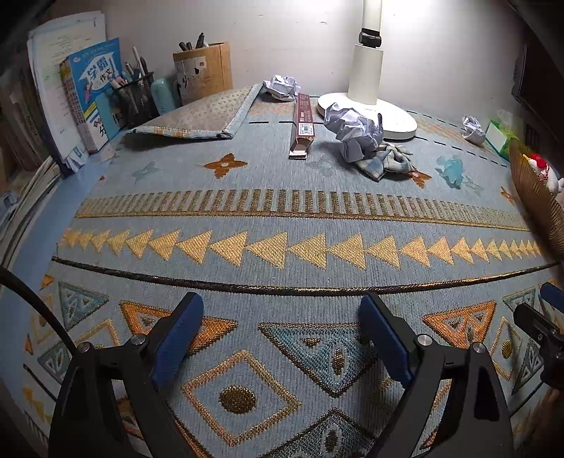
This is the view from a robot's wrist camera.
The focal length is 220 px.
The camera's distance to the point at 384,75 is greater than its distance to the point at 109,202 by 11 centimetres.
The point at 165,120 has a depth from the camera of 23 centimetres.
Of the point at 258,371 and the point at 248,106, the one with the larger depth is the point at 248,106.
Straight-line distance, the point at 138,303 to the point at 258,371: 9 centimetres.
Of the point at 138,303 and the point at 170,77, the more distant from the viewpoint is the point at 170,77.
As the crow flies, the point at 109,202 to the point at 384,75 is 48 centimetres.
